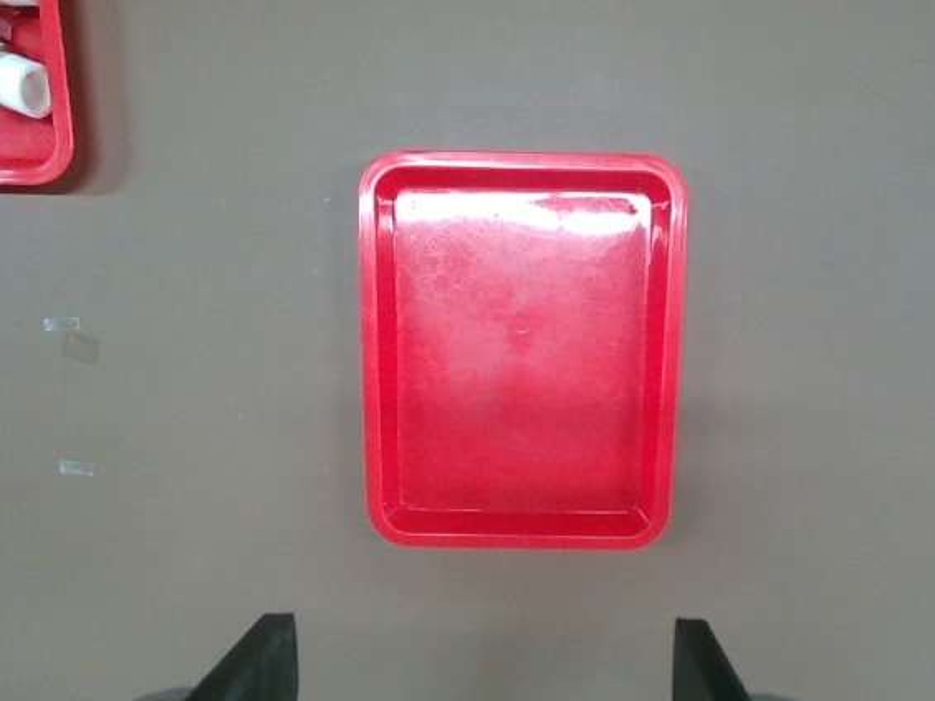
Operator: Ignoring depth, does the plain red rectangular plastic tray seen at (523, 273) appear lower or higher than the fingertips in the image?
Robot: higher
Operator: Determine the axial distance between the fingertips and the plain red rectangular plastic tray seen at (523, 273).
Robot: 15.8 in
